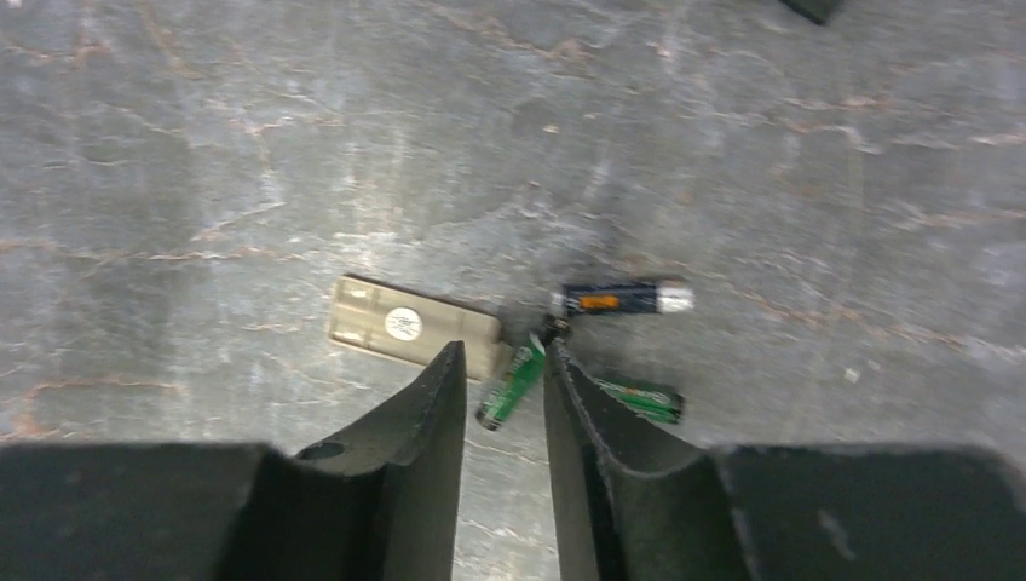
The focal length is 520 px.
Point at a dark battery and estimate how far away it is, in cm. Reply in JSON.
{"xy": [632, 297], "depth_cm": 15.6}
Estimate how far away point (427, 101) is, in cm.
15.9
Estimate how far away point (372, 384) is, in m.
0.182
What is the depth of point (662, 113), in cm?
15.3
